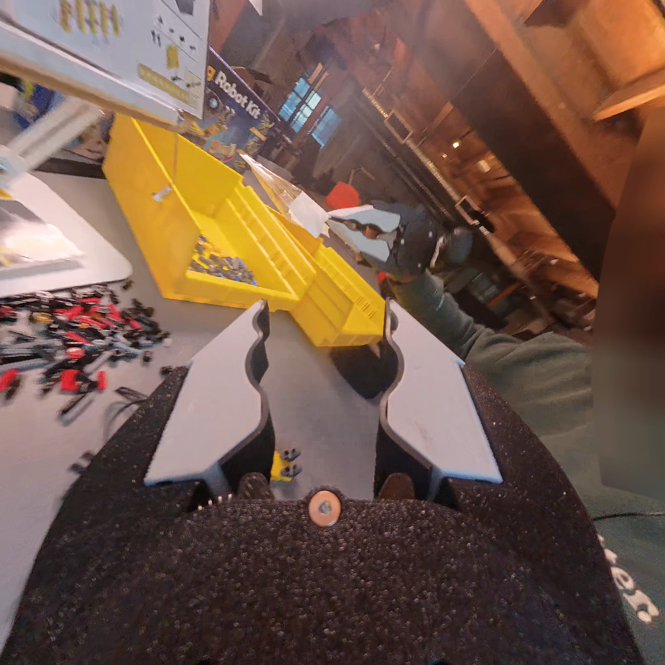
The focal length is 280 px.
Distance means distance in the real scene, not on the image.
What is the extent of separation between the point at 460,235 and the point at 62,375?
0.383 metres

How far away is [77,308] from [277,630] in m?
0.289

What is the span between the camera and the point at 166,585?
4.3cm

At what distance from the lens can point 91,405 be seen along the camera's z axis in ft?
0.652

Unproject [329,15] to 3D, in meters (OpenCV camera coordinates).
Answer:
(-0.005, -0.585, 0.514)

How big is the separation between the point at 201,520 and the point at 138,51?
30.7cm

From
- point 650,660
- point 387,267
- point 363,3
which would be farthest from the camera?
point 363,3

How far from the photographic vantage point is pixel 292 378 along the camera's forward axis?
1.296 feet

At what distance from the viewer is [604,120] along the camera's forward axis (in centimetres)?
303.7

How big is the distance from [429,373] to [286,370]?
326mm

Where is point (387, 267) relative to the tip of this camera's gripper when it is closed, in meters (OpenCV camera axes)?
(0.078, -0.077, 0.240)

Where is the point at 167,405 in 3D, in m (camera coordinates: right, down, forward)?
(-0.046, 0.020, 0.078)

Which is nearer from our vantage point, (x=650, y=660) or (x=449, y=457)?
(x=449, y=457)

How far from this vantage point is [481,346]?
47.6 cm

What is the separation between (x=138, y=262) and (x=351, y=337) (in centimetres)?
31.6

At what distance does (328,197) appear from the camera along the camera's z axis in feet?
10.152

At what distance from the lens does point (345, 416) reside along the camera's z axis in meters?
0.423

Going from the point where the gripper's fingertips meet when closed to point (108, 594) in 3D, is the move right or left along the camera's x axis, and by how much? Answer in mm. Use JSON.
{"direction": "left", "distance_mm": 34}

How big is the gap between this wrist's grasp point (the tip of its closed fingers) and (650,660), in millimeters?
304

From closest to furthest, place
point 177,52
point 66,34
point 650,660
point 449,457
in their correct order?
1. point 449,457
2. point 66,34
3. point 650,660
4. point 177,52

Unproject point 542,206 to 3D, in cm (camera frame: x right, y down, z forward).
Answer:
(259.1, -155.3, 344.1)

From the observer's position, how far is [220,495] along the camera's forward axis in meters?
0.064

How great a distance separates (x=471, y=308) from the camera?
4.709ft

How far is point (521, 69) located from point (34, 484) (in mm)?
4560

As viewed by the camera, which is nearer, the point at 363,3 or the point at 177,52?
the point at 177,52

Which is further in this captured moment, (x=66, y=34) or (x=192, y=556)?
(x=66, y=34)

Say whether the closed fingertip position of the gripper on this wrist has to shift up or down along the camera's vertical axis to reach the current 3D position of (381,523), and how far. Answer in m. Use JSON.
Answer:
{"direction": "down", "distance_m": 0.049}
